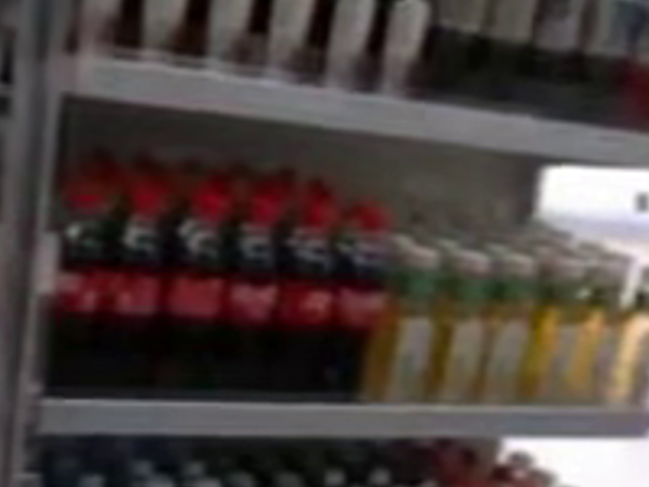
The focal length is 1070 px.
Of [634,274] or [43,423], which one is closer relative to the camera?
[43,423]

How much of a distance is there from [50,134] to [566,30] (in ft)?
2.35

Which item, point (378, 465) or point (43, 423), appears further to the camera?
point (378, 465)

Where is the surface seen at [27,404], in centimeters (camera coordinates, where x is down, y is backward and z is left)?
(15.3, -99.0, 28.6)

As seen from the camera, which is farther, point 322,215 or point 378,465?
point 378,465

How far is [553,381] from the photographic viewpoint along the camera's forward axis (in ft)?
4.85

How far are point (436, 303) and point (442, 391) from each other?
0.11 m

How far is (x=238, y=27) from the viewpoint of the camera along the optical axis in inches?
47.23

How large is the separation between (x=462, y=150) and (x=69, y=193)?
82.5cm

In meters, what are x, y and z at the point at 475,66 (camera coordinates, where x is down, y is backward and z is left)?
(-0.208, -1.384, -0.170)

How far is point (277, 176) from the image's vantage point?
1439 mm

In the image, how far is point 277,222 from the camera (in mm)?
1252

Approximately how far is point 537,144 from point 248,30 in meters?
0.39

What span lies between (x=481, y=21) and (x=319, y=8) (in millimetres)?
209

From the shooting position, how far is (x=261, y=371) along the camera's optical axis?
1268 millimetres

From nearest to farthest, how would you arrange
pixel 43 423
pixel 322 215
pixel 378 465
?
pixel 43 423
pixel 322 215
pixel 378 465

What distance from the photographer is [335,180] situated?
5.511 ft

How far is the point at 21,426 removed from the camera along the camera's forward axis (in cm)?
98.7

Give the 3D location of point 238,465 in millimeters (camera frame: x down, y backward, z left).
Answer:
(313, -1489, 122)

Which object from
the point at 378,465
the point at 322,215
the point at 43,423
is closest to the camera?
the point at 43,423

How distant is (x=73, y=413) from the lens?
1.12 m

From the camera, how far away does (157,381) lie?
1.20m

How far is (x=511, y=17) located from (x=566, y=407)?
50.3 centimetres
